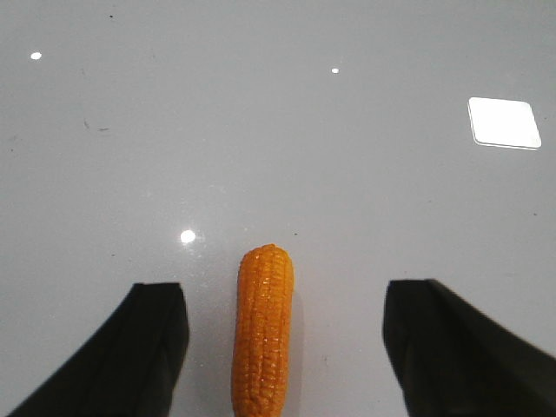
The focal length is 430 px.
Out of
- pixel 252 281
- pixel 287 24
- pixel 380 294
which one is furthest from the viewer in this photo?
pixel 287 24

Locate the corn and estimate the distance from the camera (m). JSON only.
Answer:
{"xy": [265, 334], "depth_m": 0.298}

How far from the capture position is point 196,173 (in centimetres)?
43.4

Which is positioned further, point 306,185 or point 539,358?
point 306,185

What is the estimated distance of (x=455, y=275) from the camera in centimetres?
37.2

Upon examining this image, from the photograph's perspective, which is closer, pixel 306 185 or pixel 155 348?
pixel 155 348

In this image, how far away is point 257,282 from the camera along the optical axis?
31.7cm

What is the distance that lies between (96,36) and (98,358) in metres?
0.580

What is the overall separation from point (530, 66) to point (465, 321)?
57.1 cm

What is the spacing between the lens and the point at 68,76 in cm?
51.9

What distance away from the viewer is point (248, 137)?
0.465 meters

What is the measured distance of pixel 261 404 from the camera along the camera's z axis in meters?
0.279

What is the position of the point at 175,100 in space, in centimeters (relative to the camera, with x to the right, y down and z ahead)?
(-11.6, -11.4, 49.7)

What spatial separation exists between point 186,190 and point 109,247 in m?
0.087

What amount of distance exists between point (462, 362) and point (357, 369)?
26.5 centimetres

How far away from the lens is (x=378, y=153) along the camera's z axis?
45.4 cm

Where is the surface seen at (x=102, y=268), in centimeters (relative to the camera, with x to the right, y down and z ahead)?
(-14.8, 6.1, 37.1)

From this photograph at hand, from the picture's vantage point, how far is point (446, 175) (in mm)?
437
